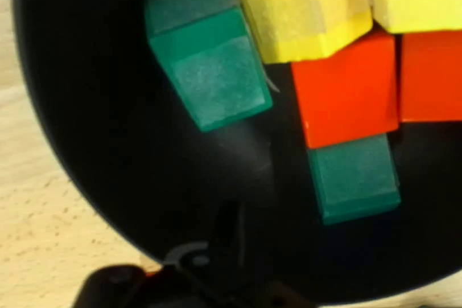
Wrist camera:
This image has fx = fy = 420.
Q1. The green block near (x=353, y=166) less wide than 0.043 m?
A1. Yes

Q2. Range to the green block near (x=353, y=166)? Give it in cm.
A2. The green block near (x=353, y=166) sits about 16.6 cm away.

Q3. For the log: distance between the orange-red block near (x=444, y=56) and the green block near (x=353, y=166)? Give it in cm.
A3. 5.1 cm

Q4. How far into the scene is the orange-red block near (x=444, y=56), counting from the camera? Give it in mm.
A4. I'd estimate 138 mm.

